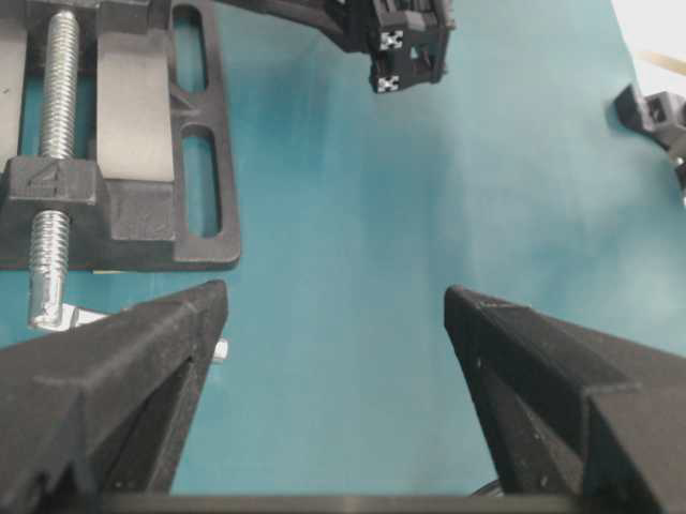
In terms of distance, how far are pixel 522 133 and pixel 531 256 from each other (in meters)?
0.100

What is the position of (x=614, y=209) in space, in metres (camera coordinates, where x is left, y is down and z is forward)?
(-0.185, -0.029, 0.447)

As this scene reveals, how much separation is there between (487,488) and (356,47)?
0.234m

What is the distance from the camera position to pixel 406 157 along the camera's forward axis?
41.2 centimetres

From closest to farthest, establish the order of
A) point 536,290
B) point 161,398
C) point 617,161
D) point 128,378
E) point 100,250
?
1. point 128,378
2. point 161,398
3. point 100,250
4. point 536,290
5. point 617,161

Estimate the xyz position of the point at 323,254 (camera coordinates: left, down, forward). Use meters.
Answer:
(0.005, 0.000, 0.356)

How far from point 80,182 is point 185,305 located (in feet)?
0.528

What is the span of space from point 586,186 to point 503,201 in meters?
0.072

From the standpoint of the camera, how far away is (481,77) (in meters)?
0.475

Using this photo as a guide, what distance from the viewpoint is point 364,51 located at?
37.2 centimetres

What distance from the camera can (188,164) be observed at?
358mm

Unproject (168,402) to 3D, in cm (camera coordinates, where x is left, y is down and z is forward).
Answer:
(3.2, 2.9, 13.4)

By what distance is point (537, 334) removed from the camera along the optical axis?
0.395 ft

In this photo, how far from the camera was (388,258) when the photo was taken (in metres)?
0.368

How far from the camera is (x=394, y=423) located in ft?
1.048

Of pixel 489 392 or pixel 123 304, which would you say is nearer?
pixel 489 392

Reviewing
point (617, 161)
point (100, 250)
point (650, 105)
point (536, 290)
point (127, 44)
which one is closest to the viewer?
point (100, 250)

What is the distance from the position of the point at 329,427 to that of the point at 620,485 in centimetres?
22.7

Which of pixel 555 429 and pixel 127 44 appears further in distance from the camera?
pixel 127 44

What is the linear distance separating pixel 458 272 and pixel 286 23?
19.9 cm

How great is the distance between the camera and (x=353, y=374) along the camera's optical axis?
326 mm

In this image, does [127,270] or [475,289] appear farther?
[475,289]

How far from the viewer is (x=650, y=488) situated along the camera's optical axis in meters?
0.083
